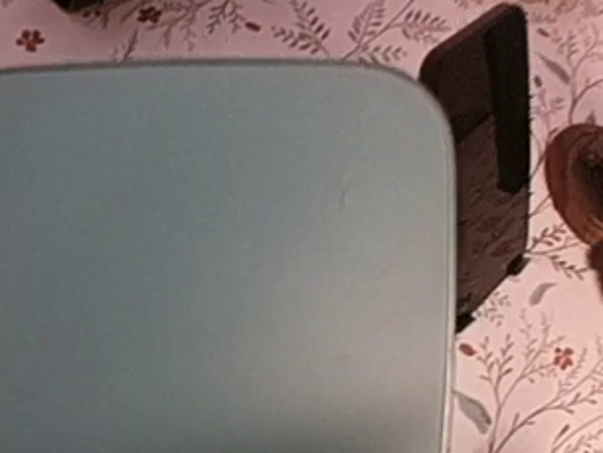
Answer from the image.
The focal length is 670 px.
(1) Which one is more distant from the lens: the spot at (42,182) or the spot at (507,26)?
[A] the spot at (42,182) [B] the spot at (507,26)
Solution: [B]
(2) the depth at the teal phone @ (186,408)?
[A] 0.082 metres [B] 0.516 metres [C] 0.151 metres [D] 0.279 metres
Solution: [A]
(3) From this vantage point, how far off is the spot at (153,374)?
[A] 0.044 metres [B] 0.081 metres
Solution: [B]
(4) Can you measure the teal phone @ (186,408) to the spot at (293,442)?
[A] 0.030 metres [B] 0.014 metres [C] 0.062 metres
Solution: [B]
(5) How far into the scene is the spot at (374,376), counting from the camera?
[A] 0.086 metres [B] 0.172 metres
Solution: [A]
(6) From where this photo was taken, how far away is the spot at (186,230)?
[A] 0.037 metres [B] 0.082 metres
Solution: [B]
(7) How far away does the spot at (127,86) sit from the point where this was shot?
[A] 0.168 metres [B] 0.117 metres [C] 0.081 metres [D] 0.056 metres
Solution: [C]
